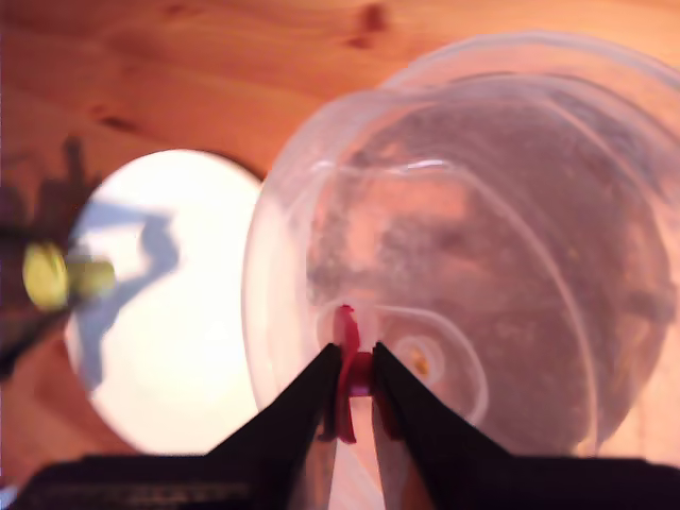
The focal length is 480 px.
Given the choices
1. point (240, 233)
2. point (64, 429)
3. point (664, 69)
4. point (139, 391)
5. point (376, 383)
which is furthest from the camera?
point (64, 429)

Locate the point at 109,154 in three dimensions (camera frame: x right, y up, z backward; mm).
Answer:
(-174, 74, -358)

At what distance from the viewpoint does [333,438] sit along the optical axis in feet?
0.366

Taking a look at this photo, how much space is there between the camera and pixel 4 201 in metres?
0.405

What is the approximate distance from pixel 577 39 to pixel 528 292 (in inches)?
4.98

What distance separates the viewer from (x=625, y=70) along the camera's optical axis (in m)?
0.229

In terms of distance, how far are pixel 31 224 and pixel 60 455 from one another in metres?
0.187

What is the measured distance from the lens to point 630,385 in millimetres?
235

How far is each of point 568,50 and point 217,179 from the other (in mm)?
206

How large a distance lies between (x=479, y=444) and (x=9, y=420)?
46.6cm

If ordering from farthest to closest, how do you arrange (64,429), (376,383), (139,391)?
(64,429) → (139,391) → (376,383)

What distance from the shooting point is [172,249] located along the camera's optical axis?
0.327 metres

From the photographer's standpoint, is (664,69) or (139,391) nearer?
(664,69)

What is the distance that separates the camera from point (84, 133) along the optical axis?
368mm

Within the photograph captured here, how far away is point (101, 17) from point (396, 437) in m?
0.389

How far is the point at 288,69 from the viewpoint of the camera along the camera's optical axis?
11.77 inches

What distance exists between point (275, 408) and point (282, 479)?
26mm

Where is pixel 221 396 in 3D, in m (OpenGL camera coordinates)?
(-0.080, -0.092, -0.312)

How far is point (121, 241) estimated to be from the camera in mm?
343

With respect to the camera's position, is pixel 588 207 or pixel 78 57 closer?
pixel 588 207

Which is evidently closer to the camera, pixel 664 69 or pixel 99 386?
pixel 664 69

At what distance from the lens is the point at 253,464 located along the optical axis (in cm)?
5.7

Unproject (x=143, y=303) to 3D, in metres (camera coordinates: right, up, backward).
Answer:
(-0.142, -0.034, -0.340)
